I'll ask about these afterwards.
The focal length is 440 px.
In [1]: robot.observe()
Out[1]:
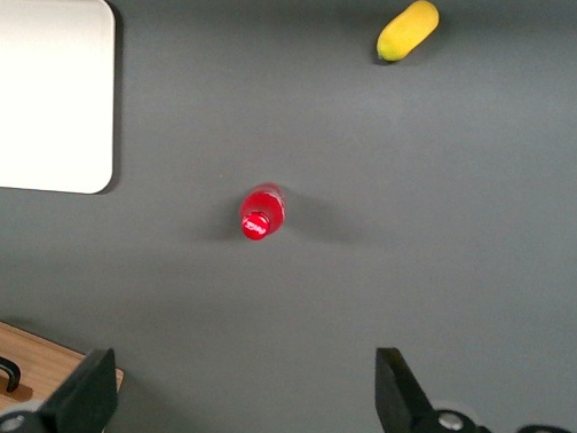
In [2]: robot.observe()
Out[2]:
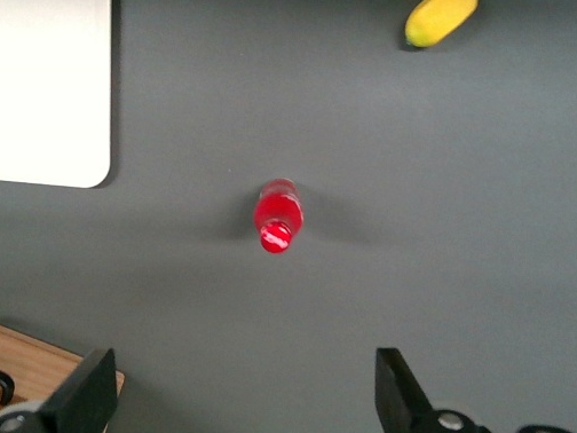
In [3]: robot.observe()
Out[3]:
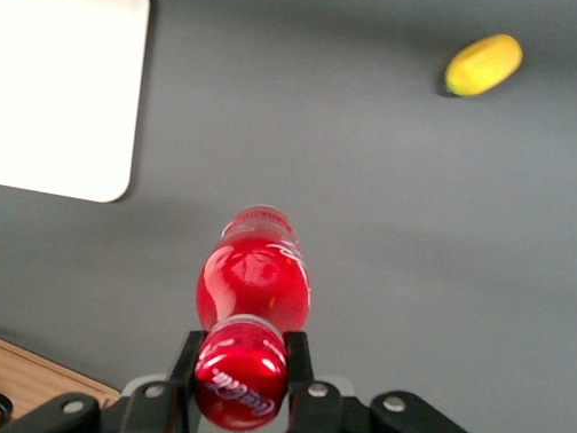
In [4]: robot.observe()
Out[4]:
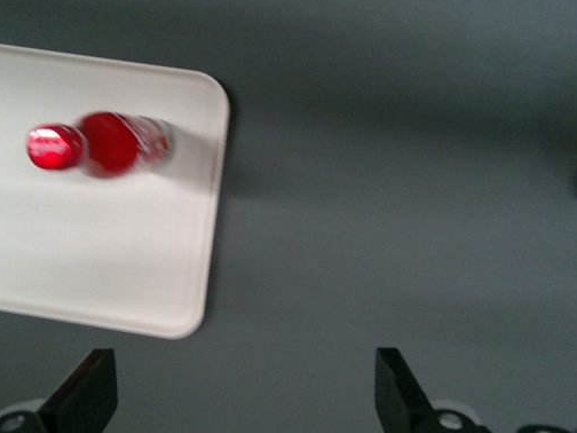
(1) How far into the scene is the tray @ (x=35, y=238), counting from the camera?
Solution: ~0.445 m
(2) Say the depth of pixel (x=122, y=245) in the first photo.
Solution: ~0.630 m
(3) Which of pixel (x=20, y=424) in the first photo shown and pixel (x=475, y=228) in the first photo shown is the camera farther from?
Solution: Pixel (x=475, y=228) in the first photo shown
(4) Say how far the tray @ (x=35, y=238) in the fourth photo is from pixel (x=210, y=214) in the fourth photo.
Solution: ~0.187 m
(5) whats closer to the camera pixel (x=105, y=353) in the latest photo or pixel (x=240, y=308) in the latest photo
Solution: Pixel (x=105, y=353) in the latest photo
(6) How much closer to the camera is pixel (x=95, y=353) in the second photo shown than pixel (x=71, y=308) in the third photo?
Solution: 0.442 m
